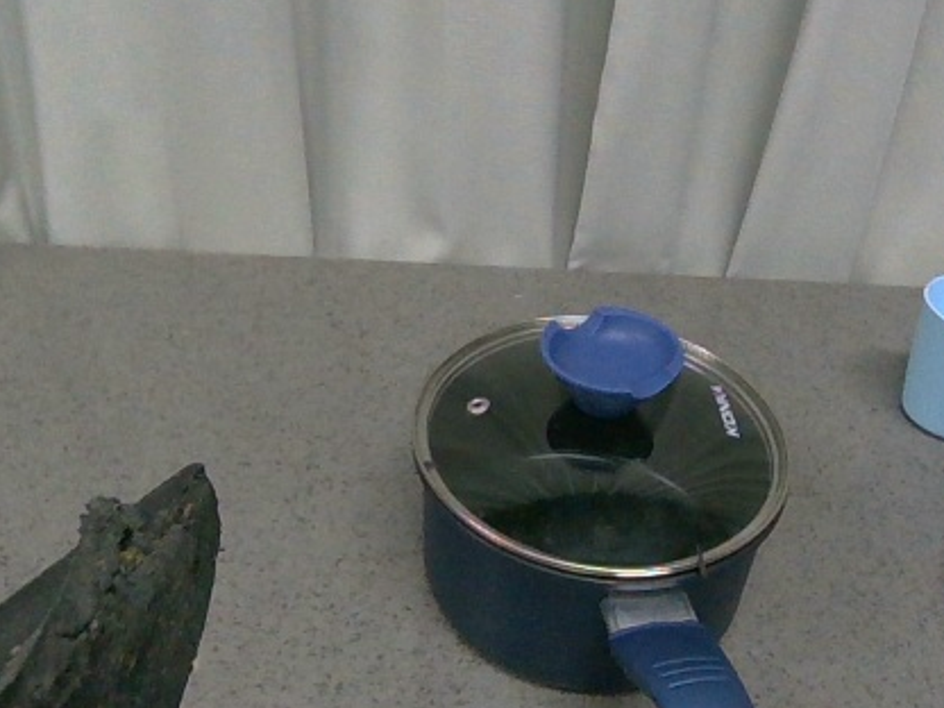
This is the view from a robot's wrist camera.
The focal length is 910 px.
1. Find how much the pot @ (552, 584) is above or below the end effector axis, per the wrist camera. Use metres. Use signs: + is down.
0.189
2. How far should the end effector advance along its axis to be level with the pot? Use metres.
0.174
